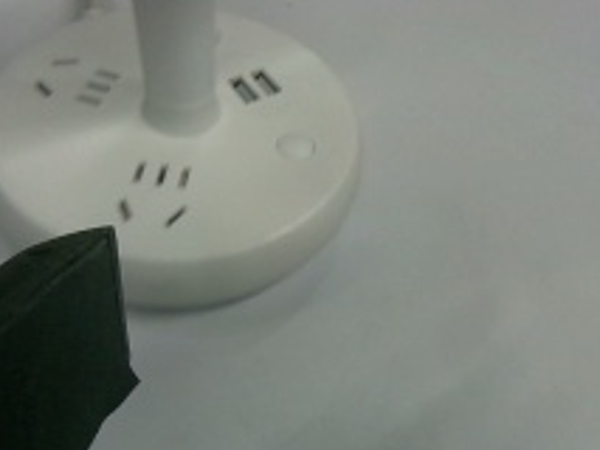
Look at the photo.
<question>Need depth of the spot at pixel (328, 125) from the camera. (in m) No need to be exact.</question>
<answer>0.20 m</answer>
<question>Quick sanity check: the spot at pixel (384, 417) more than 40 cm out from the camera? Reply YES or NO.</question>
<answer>NO</answer>
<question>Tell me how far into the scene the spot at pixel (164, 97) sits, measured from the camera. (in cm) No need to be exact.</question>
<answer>18 cm</answer>
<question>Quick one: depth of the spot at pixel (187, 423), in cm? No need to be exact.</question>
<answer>17 cm</answer>
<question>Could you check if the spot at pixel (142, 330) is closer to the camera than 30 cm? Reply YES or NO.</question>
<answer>YES</answer>
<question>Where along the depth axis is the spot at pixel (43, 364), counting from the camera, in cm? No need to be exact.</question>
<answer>7 cm</answer>
